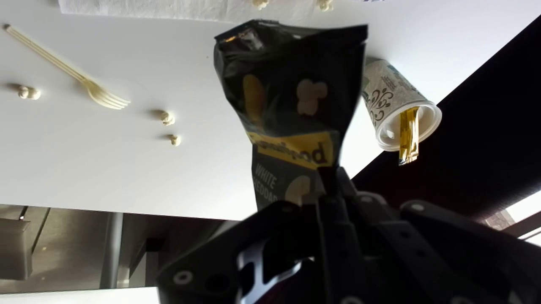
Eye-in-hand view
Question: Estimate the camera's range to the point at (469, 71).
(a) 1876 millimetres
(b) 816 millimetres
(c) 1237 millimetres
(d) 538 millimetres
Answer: (d) 538 millimetres

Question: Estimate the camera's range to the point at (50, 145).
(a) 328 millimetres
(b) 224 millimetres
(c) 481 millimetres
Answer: (c) 481 millimetres

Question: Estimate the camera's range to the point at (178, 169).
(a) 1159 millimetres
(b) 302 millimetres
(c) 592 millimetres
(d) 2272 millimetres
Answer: (c) 592 millimetres

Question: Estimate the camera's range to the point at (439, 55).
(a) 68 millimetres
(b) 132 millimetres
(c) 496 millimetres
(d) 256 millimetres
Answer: (c) 496 millimetres

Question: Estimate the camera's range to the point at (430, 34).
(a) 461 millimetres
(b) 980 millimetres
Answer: (a) 461 millimetres

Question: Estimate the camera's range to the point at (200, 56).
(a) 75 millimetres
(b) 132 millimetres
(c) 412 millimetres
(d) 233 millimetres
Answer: (c) 412 millimetres

